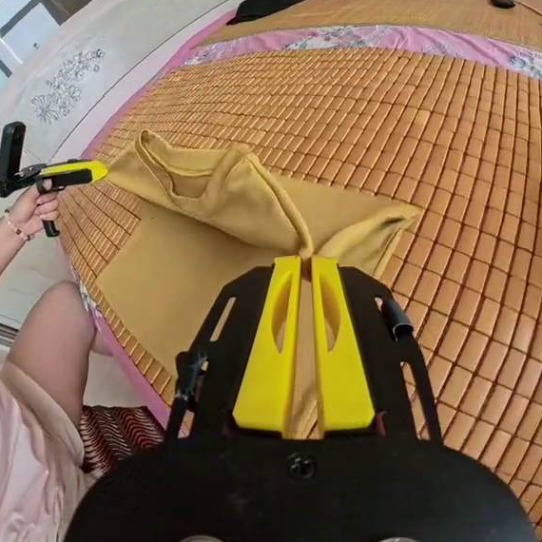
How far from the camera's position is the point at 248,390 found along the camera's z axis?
67 millimetres

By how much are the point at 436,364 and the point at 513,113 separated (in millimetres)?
388

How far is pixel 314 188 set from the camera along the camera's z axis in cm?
33.6

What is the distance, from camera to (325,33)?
0.54 metres

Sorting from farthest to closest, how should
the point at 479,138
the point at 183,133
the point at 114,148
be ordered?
the point at 114,148
the point at 183,133
the point at 479,138

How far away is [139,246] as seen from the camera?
1.456 ft

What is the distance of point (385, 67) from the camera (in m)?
0.39

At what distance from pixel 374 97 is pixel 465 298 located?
35.2 centimetres

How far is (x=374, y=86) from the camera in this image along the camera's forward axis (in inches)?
14.70

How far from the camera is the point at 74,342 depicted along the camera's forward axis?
0.46 m

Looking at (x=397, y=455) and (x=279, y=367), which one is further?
(x=279, y=367)

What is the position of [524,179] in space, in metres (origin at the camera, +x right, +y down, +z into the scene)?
(0.305, -0.110, 0.216)

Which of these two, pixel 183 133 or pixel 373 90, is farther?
pixel 183 133

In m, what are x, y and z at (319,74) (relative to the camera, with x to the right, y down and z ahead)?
(0.088, -0.403, 0.452)

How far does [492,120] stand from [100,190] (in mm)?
871

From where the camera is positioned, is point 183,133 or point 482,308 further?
point 183,133

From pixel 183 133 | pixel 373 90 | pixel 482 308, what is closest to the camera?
pixel 482 308

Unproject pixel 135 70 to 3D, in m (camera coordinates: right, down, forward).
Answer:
(-0.630, -0.861, 0.902)

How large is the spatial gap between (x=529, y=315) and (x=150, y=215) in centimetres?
56.8

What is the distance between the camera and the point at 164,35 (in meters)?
0.89

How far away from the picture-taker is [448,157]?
0.888 feet

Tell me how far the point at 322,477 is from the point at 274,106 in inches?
21.43

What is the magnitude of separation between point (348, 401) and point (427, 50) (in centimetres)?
64.6
